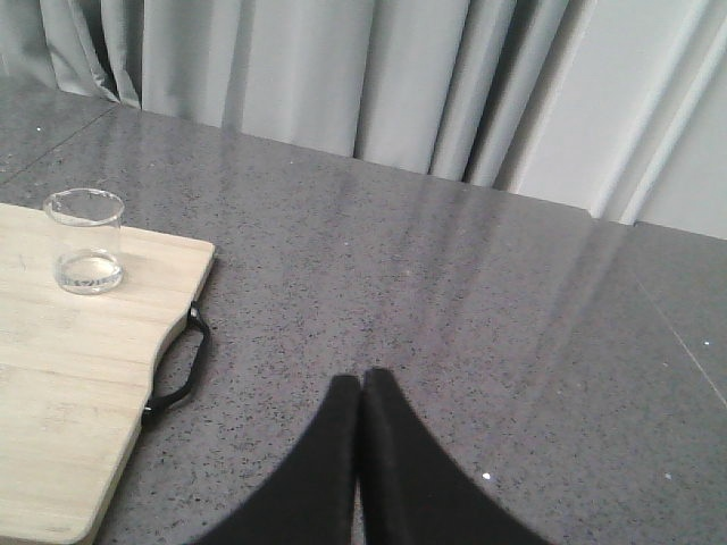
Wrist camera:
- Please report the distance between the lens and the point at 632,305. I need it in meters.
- The camera is separated from the point at 632,305 by 0.594 m.
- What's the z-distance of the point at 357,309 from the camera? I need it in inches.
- Along the camera's viewing axis, the point at 357,309 is 18.8 in out.
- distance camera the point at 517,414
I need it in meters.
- In this image, the depth of the point at 517,414 is roughly 0.414 m.
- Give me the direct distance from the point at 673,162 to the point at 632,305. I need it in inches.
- A string stretched from the point at 673,162 to the point at 632,305 would measure 11.0 in.
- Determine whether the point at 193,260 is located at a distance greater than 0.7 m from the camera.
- no
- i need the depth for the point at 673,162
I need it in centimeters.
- In camera coordinates, the point at 673,162 has a depth of 76.2 cm.
